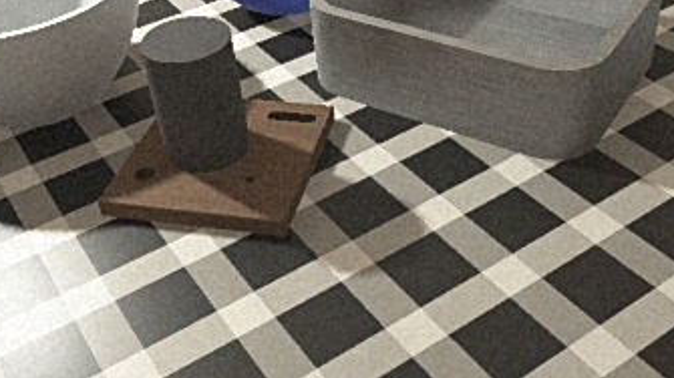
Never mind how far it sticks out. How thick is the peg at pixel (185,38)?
4.5 centimetres.
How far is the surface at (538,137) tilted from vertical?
0 deg.
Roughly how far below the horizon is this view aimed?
40 deg.
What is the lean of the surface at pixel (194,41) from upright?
90 deg.
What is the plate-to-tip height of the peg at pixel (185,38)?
6.7 centimetres.
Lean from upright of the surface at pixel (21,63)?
10 deg.
